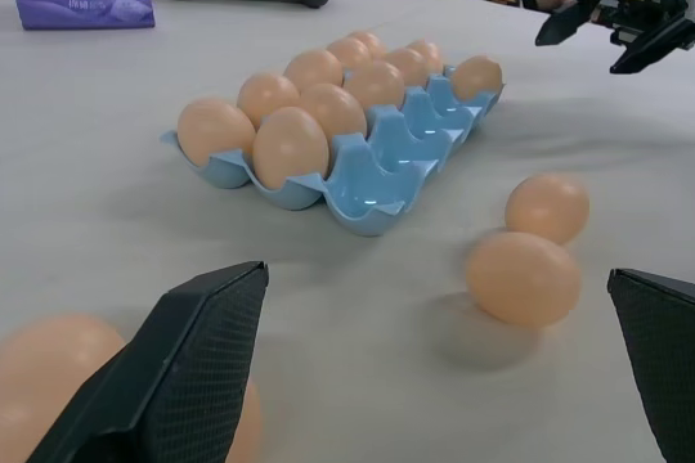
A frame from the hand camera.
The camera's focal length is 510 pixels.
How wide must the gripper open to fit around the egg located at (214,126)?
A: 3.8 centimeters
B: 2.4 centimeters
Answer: A
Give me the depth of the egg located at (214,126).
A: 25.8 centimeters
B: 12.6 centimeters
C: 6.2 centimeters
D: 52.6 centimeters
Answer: A
